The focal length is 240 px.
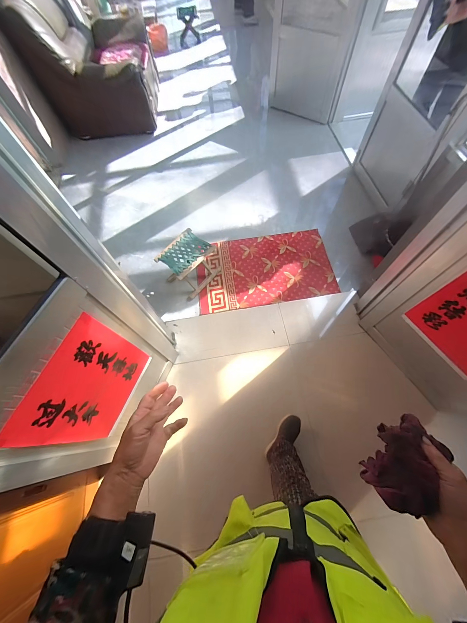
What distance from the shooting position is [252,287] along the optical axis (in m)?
1.589

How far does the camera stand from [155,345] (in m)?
1.109

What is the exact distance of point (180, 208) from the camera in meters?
1.984

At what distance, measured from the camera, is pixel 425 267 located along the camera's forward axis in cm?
91.2

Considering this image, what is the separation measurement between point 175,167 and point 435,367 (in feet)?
7.939

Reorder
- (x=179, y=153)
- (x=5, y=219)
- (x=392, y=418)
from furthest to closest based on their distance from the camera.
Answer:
(x=179, y=153)
(x=392, y=418)
(x=5, y=219)

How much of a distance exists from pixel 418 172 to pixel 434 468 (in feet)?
5.834

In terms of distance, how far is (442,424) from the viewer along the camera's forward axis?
1.231 m

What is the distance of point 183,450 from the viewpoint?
1.172 metres

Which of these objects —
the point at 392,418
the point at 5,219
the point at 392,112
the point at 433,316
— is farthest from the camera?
the point at 392,112

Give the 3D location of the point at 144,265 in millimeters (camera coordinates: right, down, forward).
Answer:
(-650, -331, 1770)

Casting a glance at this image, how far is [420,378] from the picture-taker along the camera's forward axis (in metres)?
1.288

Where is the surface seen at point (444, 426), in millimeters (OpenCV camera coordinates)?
(1065, 578, 1228)

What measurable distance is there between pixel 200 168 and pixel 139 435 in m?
2.414

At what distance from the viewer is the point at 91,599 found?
0.267 meters

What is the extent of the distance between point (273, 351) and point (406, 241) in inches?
31.90

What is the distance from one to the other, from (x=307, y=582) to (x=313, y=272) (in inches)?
62.76

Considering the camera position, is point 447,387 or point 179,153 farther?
point 179,153

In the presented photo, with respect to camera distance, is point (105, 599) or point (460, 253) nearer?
point (105, 599)

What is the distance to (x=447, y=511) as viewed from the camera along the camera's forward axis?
30.6cm

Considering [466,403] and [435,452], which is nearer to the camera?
[435,452]

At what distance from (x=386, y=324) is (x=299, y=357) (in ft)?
1.537

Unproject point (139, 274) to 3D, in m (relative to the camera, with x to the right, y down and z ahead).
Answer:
(-0.627, -0.245, 1.629)
